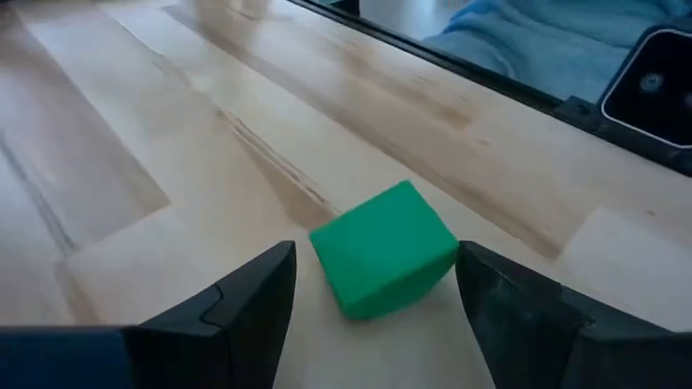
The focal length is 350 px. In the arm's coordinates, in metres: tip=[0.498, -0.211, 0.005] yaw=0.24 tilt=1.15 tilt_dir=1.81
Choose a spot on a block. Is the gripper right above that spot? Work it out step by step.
Block: at (381, 247)
Spot straight below the gripper: (380, 258)
Gap right in the image ≈ 0.000 m
Gap up in the image ≈ -0.001 m
Image right, in the arm's axes = (cos(yaw), sin(yaw)) = (cos(0.24), sin(0.24)) = (0.971, 0.238)
Image up, in the arm's axes = (-sin(yaw), cos(yaw)) = (-0.238, 0.971)
Move = gap right * image right + gap up * image up = 0.000 * (0.971, 0.238) + (-0.001) * (-0.238, 0.971) = (0.000, -0.001) m
Target = tip + move = (0.498, -0.211) + (0.000, -0.001) = (0.498, -0.212) m
Distance to move = sqrt(0.000^2 + (-0.001)^2) = 0.001 m
Lined up (within 0.02 m)? 0.001 < 0.02, so yes
